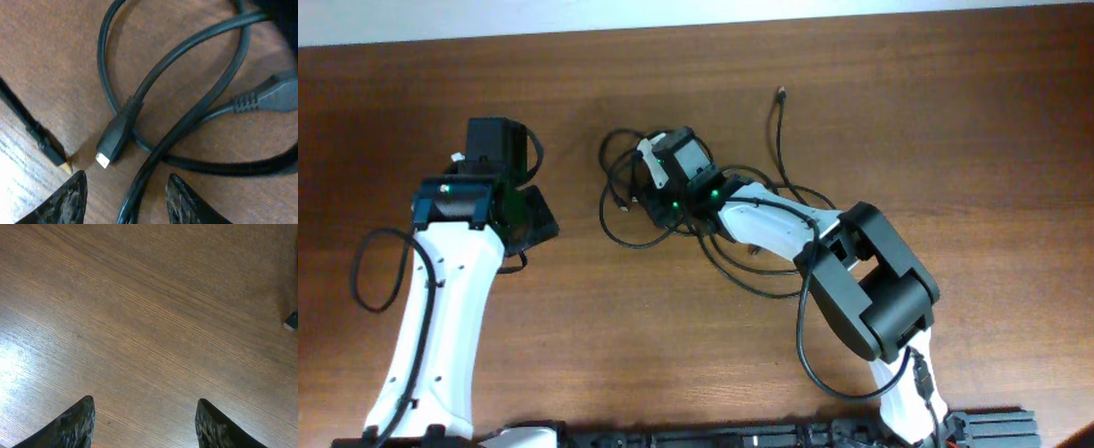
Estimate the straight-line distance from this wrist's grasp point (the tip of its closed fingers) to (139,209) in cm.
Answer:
3.1

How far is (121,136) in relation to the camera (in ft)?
0.375

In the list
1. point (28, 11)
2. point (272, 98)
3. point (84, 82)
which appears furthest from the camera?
point (28, 11)

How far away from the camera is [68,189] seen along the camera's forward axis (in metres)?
0.072

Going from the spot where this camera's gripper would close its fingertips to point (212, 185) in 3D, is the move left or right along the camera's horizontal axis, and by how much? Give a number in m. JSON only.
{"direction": "right", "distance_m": 0.045}

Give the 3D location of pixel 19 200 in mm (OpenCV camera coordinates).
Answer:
(-87, 59, 126)

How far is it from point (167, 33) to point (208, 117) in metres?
0.065

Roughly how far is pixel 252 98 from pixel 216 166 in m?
0.041

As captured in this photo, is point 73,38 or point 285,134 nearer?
point 285,134

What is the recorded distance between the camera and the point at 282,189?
0.361 ft

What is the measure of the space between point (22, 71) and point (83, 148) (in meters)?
0.084

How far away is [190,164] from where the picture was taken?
0.384ft

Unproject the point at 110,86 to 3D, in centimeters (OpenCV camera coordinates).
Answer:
(-2.6, -1.7, 13.5)

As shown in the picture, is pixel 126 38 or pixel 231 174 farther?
pixel 126 38

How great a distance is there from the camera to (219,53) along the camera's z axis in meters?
0.132

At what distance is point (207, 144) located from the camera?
4.72 inches

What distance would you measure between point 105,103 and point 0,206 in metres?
0.101

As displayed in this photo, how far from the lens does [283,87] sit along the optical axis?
4.24 inches

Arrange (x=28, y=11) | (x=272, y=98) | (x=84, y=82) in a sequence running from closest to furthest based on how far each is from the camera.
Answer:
(x=272, y=98)
(x=84, y=82)
(x=28, y=11)

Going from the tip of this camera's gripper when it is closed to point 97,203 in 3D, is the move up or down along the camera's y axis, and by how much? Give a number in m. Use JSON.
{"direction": "down", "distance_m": 0.021}

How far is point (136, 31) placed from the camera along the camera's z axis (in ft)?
0.476

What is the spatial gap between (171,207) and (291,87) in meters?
0.084

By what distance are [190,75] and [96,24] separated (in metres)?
0.082

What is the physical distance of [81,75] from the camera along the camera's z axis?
0.143 m

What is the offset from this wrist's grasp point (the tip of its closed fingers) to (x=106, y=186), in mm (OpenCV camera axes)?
(-16, 11, 27)

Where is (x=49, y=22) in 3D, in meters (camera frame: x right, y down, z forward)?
(-0.083, -0.074, 0.159)

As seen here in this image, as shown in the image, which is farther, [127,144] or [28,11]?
[28,11]
